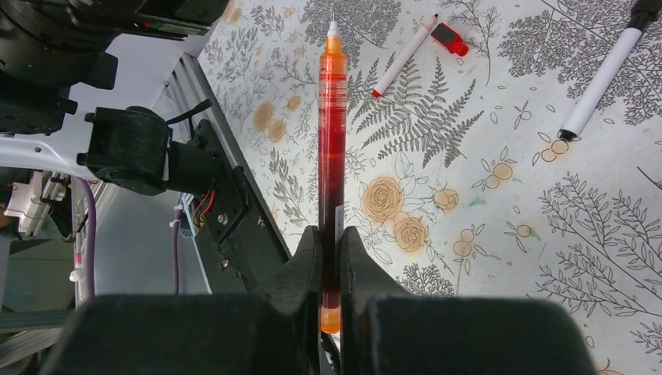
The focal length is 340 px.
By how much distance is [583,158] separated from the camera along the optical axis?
0.21 meters

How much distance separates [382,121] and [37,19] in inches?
9.42

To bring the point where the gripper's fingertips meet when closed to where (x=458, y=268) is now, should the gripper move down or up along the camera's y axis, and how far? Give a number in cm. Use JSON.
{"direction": "down", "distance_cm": 3.7}

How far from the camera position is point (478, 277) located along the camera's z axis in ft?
0.76

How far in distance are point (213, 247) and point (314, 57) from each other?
26.6cm

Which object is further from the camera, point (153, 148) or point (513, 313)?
point (153, 148)

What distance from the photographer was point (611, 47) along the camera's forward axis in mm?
208

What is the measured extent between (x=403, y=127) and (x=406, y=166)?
36mm

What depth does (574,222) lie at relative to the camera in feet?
0.66

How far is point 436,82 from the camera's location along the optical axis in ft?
0.92

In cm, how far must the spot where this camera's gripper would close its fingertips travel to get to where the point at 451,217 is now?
13.5

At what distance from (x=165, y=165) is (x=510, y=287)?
0.37 metres

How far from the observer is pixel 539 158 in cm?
22.1

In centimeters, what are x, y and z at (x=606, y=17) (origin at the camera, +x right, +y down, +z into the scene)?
(17.4, -11.1, 21.3)

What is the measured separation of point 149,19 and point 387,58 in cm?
22.4

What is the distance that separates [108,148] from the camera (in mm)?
344

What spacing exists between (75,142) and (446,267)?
37.6 cm

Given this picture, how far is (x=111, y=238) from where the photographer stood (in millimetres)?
683

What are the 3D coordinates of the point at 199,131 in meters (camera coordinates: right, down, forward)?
(-0.206, -0.091, 0.516)

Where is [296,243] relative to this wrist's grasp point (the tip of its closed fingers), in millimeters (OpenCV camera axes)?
(-38, 35, 197)

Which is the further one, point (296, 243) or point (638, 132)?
point (296, 243)

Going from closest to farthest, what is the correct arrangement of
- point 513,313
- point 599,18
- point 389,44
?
point 513,313
point 599,18
point 389,44

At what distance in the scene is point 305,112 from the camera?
1.241 ft

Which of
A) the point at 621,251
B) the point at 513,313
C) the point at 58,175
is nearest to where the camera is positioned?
the point at 513,313

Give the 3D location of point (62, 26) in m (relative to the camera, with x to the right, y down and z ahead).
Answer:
(-0.136, -0.083, 0.167)

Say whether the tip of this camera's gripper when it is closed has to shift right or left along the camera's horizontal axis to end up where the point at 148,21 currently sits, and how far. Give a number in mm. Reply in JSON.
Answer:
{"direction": "left", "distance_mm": 80}

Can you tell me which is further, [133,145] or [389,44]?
[133,145]
